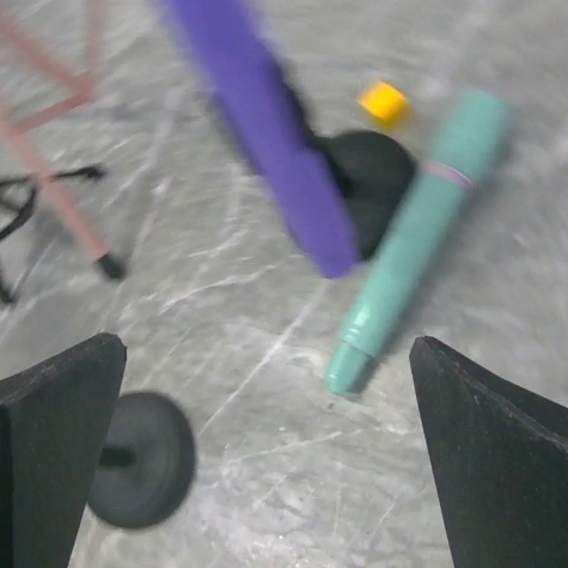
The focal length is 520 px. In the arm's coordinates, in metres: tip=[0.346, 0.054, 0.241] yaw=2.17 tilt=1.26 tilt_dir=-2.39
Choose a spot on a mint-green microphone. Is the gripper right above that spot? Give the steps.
Mint-green microphone: pixel (463, 154)
Spot straight below the gripper: (429, 417)
Gap right in the picture ~ 0.048 m
Gap up in the picture ~ 0.169 m
Picture right, in the arm's axes = (cos(yaw), sin(yaw)) = (cos(2.17), sin(2.17)) = (-0.564, 0.826)
Picture up, in the arm's axes = (-sin(yaw), cos(yaw)) = (-0.826, -0.564)
Move = gap right * picture right + gap up * picture up = 0.048 * (-0.564, 0.826) + 0.169 * (-0.826, -0.564) = (-0.167, -0.056) m
Target = tip + move = (0.346, 0.054) + (-0.167, -0.056) = (0.179, -0.002) m
Distance to move = sqrt((-0.167)**2 + (-0.056)**2) = 0.176 m
Lined up (within 0.02 m)? 0.176 >= 0.02, so no
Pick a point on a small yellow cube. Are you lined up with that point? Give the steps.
Small yellow cube: pixel (385, 102)
Spot straight below the gripper: (429, 417)
Gap right in the picture ~ -0.004 m
Gap up in the picture ~ 0.240 m
Picture right, in the arm's axes = (cos(yaw), sin(yaw)) = (cos(2.17), sin(2.17)) = (-0.564, 0.826)
Picture up, in the arm's axes = (-sin(yaw), cos(yaw)) = (-0.826, -0.564)
Move = gap right * picture right + gap up * picture up = -0.004 * (-0.564, 0.826) + 0.240 * (-0.826, -0.564) = (-0.196, -0.139) m
Target = tip + move = (0.346, 0.054) + (-0.196, -0.139) = (0.150, -0.085) m
Distance to move = sqrt((-0.196)**2 + (-0.139)**2) = 0.240 m
Lined up (within 0.02 m)? 0.240 >= 0.02, so no
